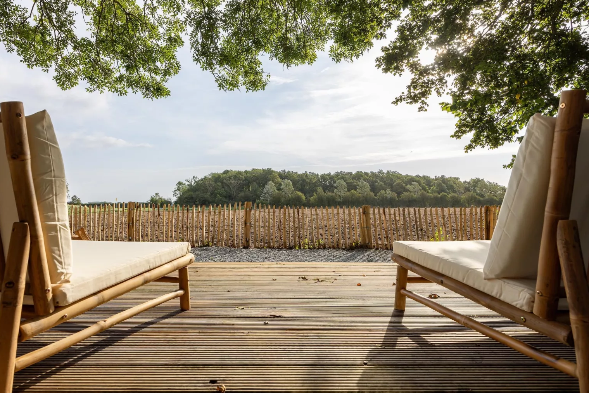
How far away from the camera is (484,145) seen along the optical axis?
9.44 meters

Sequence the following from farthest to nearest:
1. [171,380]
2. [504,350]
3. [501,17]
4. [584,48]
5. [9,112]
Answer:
1. [501,17]
2. [584,48]
3. [504,350]
4. [171,380]
5. [9,112]

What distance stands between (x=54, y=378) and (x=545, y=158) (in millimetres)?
2410

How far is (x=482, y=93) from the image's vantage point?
7.71 m

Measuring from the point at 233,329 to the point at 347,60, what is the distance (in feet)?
28.3

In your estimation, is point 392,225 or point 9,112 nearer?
point 9,112

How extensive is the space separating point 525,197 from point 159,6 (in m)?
10.6

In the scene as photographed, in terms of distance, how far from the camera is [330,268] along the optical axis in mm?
4218

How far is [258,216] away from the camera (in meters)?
8.89

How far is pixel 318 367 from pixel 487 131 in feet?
31.6

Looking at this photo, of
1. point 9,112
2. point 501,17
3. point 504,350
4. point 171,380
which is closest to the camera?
point 9,112

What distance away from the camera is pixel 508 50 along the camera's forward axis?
24.9 ft

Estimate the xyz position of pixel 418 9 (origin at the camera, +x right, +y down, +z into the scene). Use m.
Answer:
(3.34, -5.02, 8.50)

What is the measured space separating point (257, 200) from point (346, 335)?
3035 centimetres

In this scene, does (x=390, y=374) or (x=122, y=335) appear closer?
(x=390, y=374)

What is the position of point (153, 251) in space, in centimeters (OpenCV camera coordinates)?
(-93, 37, 207)

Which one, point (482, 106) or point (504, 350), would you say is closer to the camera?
point (504, 350)

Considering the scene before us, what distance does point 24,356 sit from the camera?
1250 millimetres

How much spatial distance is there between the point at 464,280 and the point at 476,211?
8.19 metres

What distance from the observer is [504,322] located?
2334 millimetres

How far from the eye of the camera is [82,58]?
9109mm

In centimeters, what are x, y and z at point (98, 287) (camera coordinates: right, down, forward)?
(-94, 44, 150)

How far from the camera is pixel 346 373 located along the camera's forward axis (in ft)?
5.27
